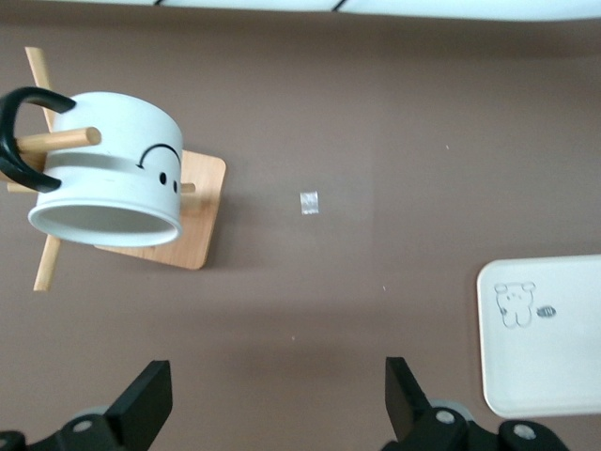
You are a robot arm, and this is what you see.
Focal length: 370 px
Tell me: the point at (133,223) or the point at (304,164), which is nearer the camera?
The point at (133,223)
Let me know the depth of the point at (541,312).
Roughly 52.0 centimeters
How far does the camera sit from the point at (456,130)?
Roughly 52.9 centimeters
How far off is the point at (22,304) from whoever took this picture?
Roughly 50.7 centimeters
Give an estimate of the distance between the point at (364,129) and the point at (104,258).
Roughly 41.5 centimeters
